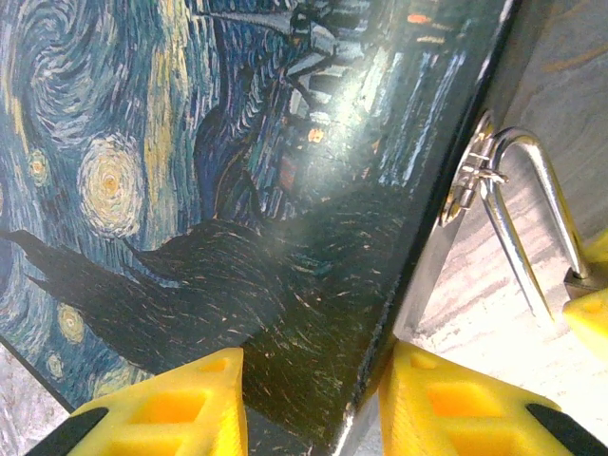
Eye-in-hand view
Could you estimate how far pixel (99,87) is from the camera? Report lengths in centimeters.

The photo places pixel (99,87) at a depth of 10.5 cm.

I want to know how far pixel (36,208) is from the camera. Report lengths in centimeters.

The distance between the lens and pixel (36,208) is 12.8 cm.

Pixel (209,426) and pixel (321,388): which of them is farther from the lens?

In terms of distance to the camera, between pixel (209,426) and pixel (321,388) the larger belongs to pixel (321,388).

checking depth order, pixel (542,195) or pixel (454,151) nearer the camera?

Of pixel (542,195) and pixel (454,151), the lower depth value goes to pixel (454,151).

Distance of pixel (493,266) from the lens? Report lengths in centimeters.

The depth at pixel (493,266) is 13.9 cm.

